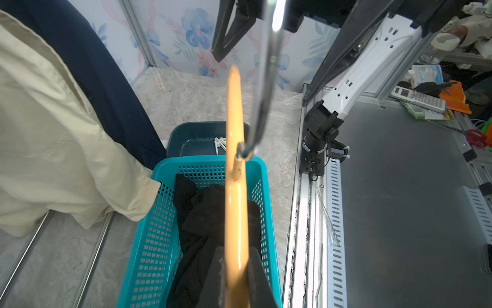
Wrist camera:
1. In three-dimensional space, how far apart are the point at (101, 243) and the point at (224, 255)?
~49 cm
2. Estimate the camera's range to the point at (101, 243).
~41 cm
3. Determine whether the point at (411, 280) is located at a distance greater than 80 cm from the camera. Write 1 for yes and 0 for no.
0
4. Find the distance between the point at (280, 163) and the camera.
~53 cm
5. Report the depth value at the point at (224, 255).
~8 cm
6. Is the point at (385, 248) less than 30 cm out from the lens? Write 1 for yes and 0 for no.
0
